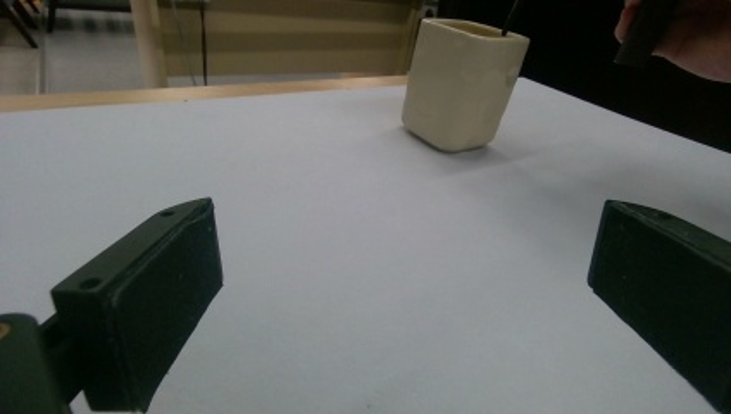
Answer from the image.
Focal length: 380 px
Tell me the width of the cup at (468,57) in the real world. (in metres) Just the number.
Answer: 0.099
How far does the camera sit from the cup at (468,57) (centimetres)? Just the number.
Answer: 31.2
